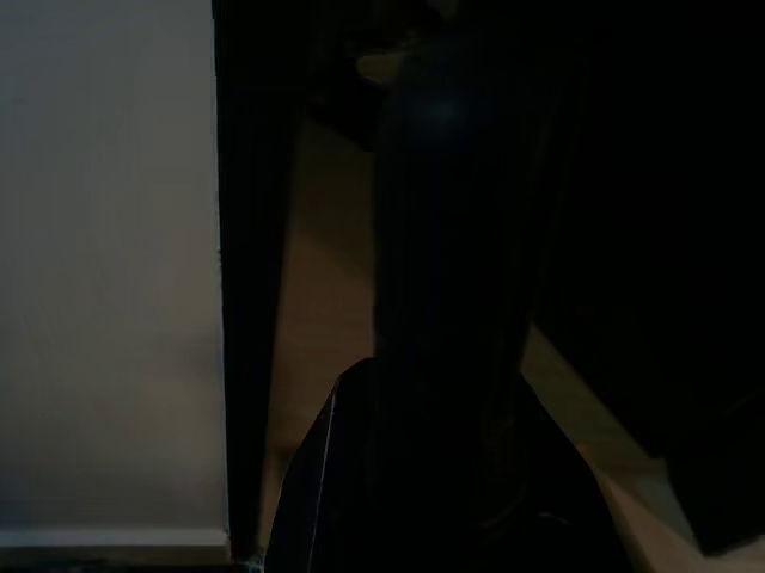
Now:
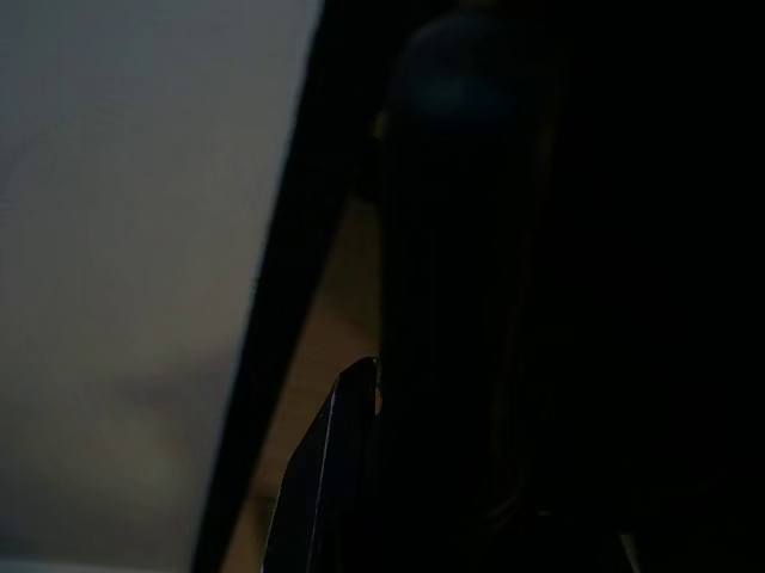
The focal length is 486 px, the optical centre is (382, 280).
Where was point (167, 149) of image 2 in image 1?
[50, 143]
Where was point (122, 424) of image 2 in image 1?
[91, 411]
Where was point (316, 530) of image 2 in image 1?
on the gripper
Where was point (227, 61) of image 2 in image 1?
[83, 38]
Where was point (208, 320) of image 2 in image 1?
[147, 308]
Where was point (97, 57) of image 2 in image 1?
out of view
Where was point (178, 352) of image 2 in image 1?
[126, 342]
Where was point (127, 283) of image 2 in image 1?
[52, 282]
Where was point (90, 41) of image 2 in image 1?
out of view
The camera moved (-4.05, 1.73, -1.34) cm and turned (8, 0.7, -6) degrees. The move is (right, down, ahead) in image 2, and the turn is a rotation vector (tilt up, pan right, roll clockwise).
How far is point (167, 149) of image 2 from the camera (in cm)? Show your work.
Match in image 1: (50, 143)
Lens distortion: small
Without the rotation = (50, 143) rotated by (-8, -0.7, 6) degrees = (65, 180)
Parallax in x = 65 - 167 = -102 px
Pixels from centre = 65 - 382 = -317 px
Depth = (focal length * move right - pixels from centre * move ahead) / parallax = (486 * (-4.05) - (-317) * (-1.34)) / (-102) = (-1968.3 - 424.78) / (-102) = -2393.08 / (-102) = 23.5 cm
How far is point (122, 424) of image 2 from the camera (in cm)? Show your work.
Match in image 1: (91, 411)
Lens distortion: small
Without the rotation = (91, 411) rotated by (-8, -0.7, 6) degrees = (53, 454)
Parallax in x = 53 - 122 = -69 px
Pixels from centre = 53 - 382 = -329 px
Depth = (focal length * move right - pixels from centre * move ahead) / parallax = (486 * (-4.05) - (-329) * (-1.34)) / (-69) = (-1968.3 - 440.86) / (-69) = -2409.16 / (-69) = 34.9 cm
